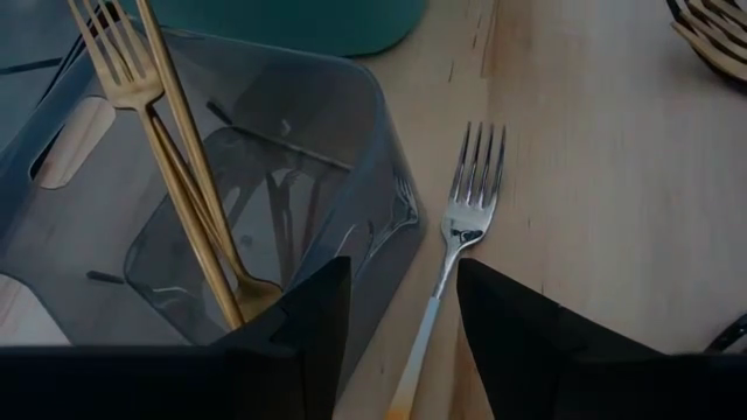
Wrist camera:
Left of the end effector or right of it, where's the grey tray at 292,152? Left
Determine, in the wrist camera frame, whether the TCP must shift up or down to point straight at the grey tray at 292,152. Up
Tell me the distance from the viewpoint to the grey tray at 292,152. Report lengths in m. About 0.224 meters
